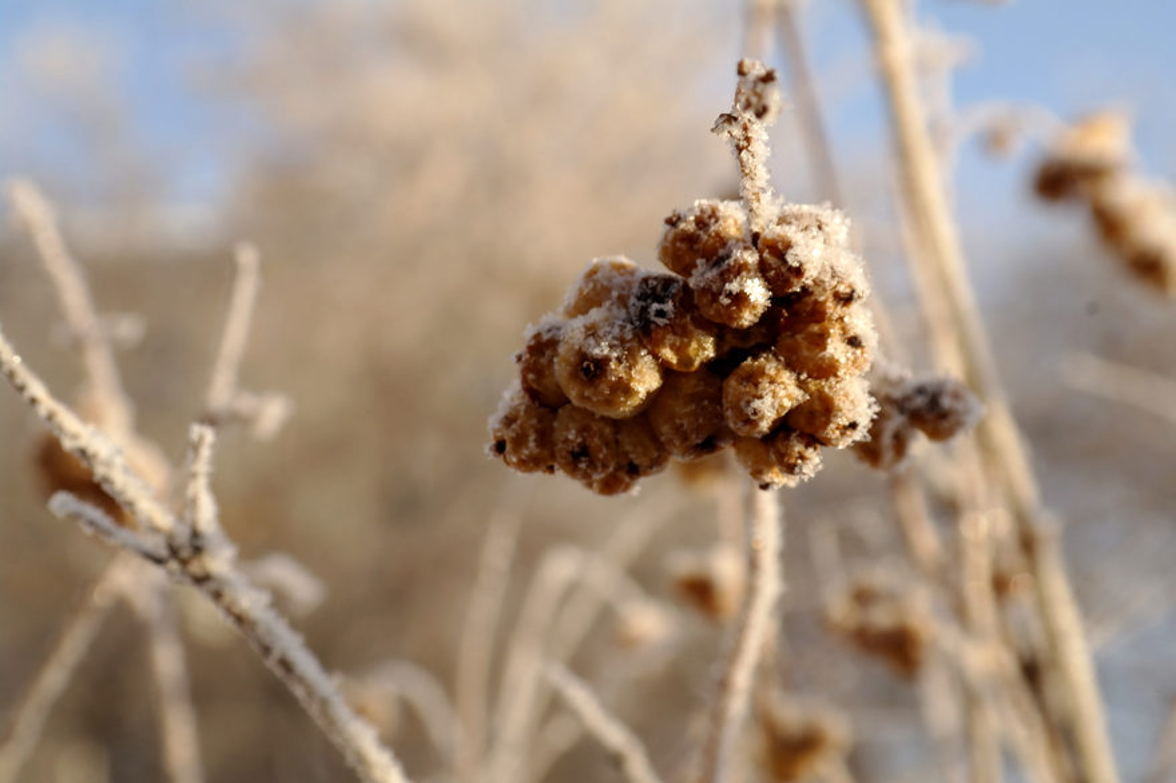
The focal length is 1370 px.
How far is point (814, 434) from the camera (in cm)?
8.5
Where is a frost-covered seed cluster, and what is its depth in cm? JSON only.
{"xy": [703, 341], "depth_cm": 8.6}
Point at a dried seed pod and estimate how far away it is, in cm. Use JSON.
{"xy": [606, 364], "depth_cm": 8.5}
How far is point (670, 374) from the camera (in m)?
0.088
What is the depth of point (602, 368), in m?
0.085
